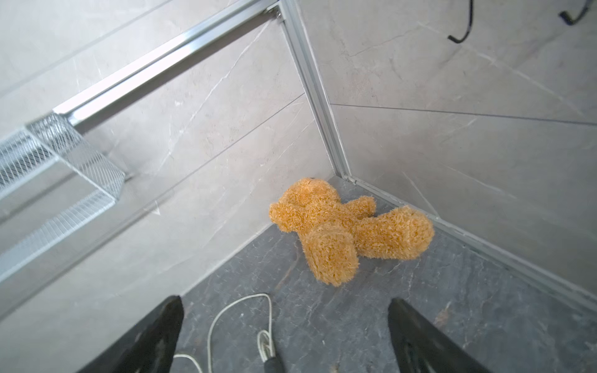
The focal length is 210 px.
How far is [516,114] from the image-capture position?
8.89 inches

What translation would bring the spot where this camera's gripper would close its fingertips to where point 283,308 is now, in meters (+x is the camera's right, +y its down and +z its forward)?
(-0.008, 0.157, 0.289)

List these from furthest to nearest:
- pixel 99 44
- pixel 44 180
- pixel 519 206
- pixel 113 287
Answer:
1. pixel 113 287
2. pixel 44 180
3. pixel 99 44
4. pixel 519 206

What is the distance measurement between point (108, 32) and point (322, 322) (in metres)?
0.553

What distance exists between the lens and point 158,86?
1.269 feet

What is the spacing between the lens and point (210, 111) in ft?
1.441

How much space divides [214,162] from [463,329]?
1.621 ft

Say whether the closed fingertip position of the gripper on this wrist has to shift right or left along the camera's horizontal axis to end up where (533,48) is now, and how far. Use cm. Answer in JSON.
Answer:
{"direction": "right", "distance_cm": 22.1}

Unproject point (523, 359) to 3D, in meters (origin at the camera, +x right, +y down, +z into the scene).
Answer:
(0.255, 0.173, 0.225)

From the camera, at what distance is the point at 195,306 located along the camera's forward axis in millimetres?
484

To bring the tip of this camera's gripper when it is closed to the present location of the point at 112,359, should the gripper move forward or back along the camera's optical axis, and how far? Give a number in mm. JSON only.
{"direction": "back", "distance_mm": 41}

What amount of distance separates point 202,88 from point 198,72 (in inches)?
1.07

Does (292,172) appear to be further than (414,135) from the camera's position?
Yes

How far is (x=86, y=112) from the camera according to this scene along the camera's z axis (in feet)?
1.113

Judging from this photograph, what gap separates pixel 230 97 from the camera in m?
0.446

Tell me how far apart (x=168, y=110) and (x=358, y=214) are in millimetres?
416

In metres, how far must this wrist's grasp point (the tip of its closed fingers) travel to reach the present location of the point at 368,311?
0.287

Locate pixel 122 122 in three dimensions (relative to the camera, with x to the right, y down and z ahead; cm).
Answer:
(-30.4, -11.0, 38.4)

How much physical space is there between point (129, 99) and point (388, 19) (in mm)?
436

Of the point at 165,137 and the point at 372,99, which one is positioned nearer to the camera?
the point at 372,99

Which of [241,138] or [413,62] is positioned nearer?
[413,62]

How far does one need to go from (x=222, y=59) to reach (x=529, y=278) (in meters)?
0.580

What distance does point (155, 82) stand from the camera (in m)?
0.381

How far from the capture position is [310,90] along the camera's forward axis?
1.644ft

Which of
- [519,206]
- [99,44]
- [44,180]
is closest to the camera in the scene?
[519,206]

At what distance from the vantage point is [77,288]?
1.449 feet

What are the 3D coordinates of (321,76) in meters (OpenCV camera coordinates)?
(0.078, -0.235, 0.476)
